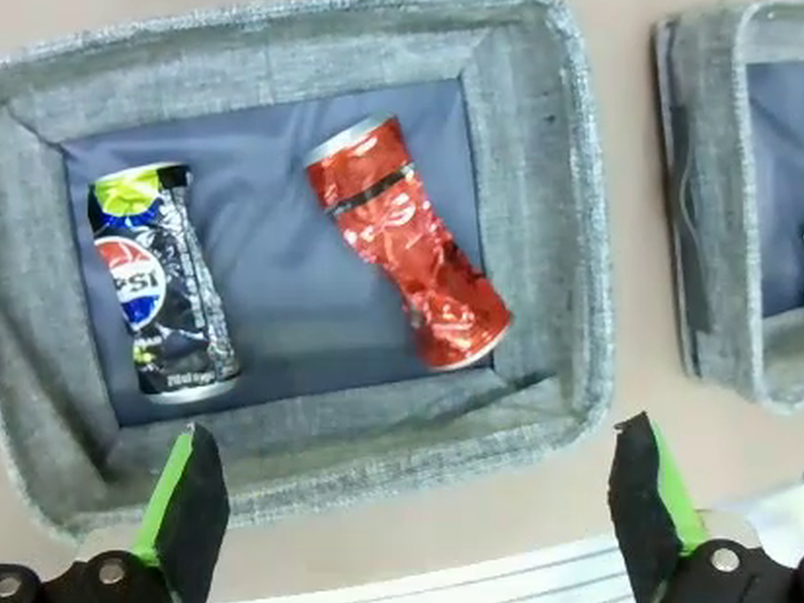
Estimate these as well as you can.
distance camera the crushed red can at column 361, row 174 Approximately 12.6 in
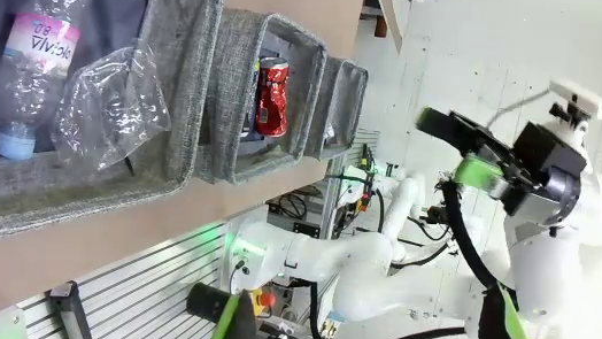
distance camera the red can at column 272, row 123 Approximately 26.6 in
